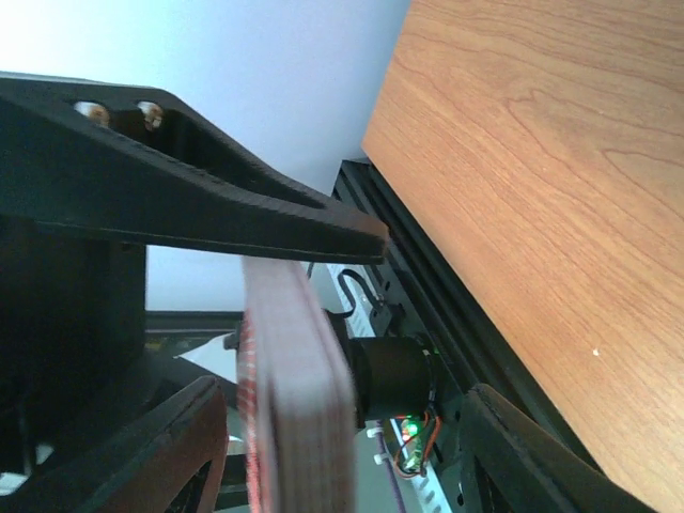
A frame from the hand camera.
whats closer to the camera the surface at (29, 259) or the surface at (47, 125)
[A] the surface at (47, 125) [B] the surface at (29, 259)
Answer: A
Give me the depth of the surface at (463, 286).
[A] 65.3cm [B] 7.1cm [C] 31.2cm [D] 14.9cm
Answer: C
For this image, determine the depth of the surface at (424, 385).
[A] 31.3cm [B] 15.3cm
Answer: A
